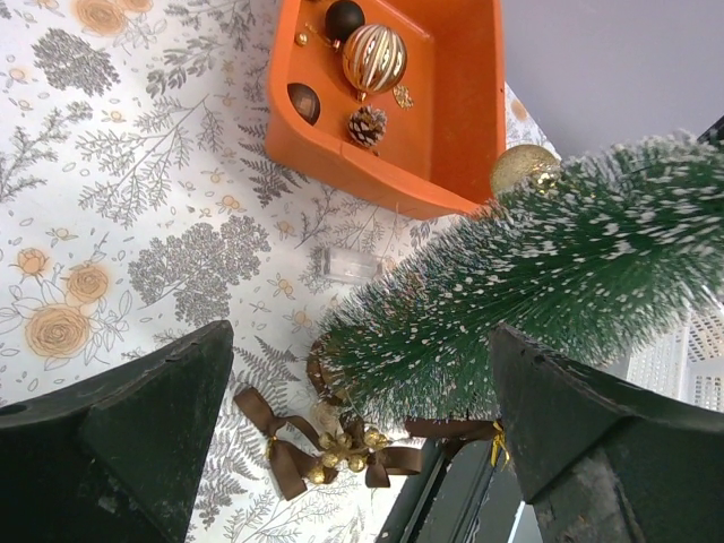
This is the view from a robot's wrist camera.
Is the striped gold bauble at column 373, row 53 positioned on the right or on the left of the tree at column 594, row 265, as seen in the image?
left
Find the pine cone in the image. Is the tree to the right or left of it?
right
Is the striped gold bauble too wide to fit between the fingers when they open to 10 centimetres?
no
